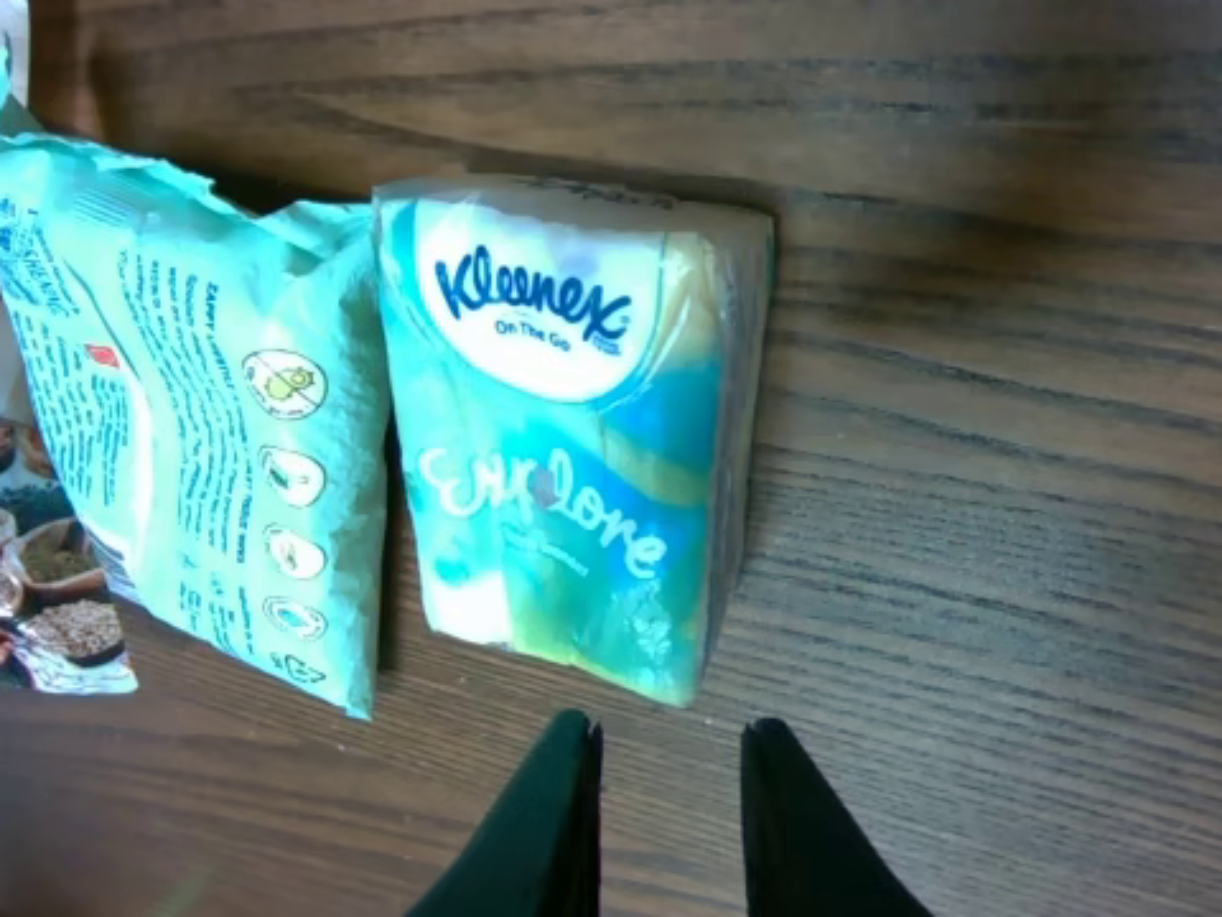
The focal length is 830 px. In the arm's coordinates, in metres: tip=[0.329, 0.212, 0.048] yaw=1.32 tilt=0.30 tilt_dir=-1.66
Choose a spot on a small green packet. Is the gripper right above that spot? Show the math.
Small green packet: pixel (192, 306)
Spot straight below the gripper: (794, 516)
Gap right in the image ~ -0.087 m
Gap up in the image ~ 0.038 m
Image right, in the arm's axes = (cos(yaw), sin(yaw)) = (cos(1.32), sin(1.32)) = (0.248, 0.969)
Image up, in the arm's axes = (-sin(yaw), cos(yaw)) = (-0.969, 0.248)
Move = gap right * image right + gap up * image up = -0.087 * (0.248, 0.969) + 0.038 * (-0.969, 0.248) = (-0.058, -0.075) m
New position = tip + move = (0.329, 0.212) + (-0.058, -0.075) = (0.271, 0.137) m
Distance to move = sqrt((-0.058)**2 + (-0.075)**2) = 0.095 m
Lined up (within 0.02 m)? 0.095 >= 0.02, so no
